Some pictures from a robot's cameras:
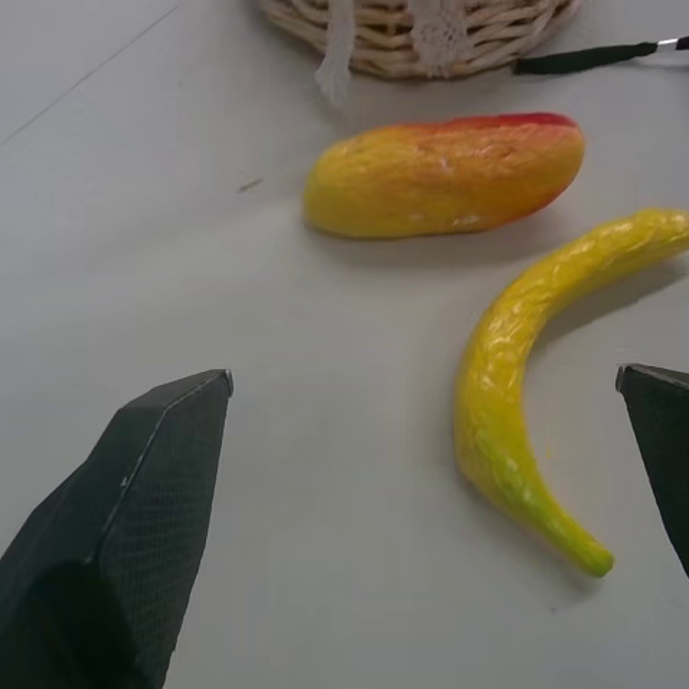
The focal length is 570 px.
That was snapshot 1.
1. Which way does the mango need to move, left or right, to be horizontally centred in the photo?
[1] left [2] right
[1]
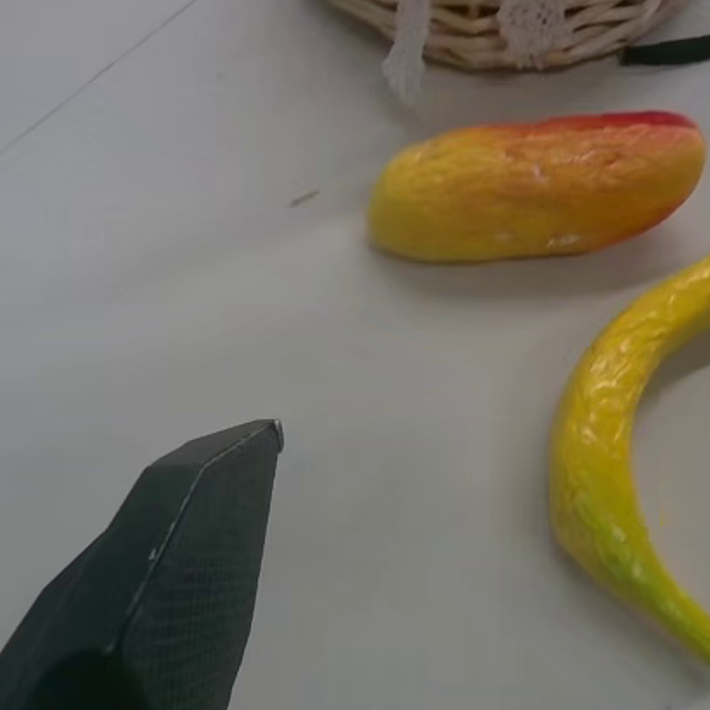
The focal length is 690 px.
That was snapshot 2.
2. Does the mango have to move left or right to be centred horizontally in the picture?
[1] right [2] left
[2]
